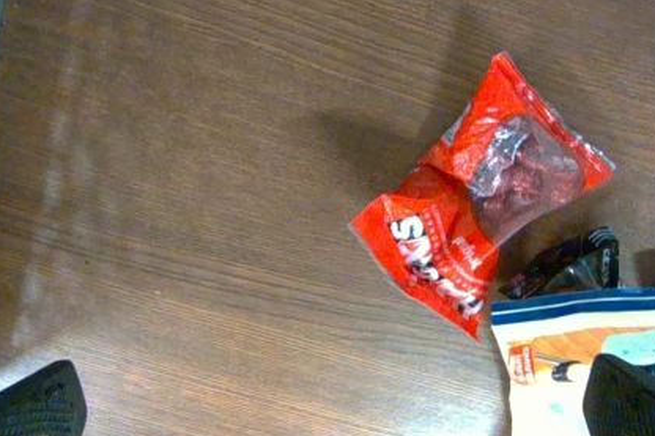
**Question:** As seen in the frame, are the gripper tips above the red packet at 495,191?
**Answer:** no

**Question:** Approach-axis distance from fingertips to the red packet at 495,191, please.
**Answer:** approx. 21.4 cm

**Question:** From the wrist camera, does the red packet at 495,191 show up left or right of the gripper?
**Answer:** right

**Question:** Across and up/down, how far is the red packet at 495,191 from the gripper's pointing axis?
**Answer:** right by 9.6 cm, down by 5.7 cm

